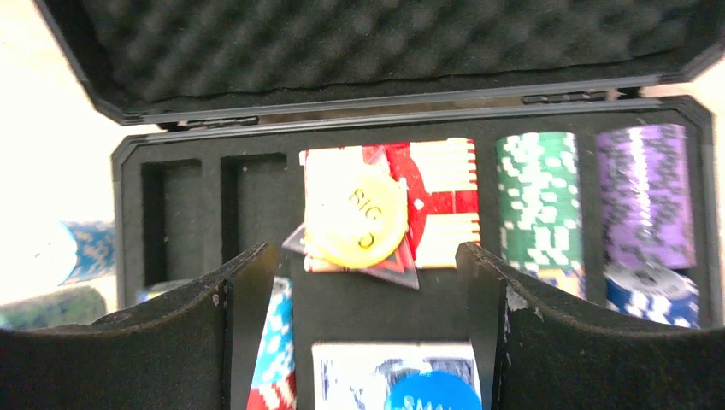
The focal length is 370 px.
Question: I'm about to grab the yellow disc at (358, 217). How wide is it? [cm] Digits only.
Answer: 4.6

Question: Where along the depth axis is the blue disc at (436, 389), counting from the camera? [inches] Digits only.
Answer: 7.0

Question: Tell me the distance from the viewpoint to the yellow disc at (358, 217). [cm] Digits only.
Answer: 18.2

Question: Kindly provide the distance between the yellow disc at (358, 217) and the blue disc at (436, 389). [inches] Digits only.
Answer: 3.6

